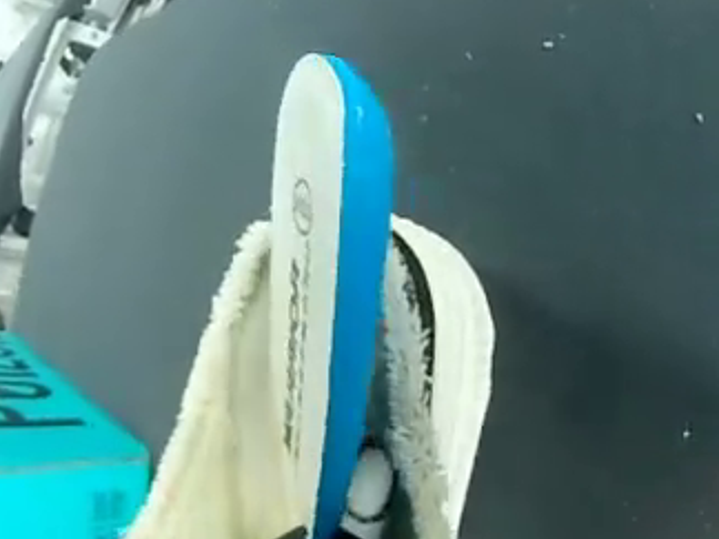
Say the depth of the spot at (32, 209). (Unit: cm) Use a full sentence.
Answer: The picture puts the spot at (32, 209) at a depth of 95.4 cm.
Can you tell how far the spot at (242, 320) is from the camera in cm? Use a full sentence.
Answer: The spot at (242, 320) is at a depth of 12.3 cm.
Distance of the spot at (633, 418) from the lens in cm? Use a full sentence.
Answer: In this image, the depth of the spot at (633, 418) is roughly 12.2 cm.
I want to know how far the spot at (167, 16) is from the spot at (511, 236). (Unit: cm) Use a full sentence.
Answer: The 3D distance between the spot at (167, 16) and the spot at (511, 236) comes to 39.2 cm.
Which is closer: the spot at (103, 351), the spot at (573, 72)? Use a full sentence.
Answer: Of the two, the spot at (103, 351) and the spot at (573, 72), the one nearest the camera is the spot at (573, 72).
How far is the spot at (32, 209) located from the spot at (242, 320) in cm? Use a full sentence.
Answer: Between the spot at (32, 209) and the spot at (242, 320), the distance is 114.5 cm.
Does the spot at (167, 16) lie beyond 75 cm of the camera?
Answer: no
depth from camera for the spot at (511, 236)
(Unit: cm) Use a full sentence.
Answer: Relative to the camera, the spot at (511, 236) sits at a depth of 15.9 cm.
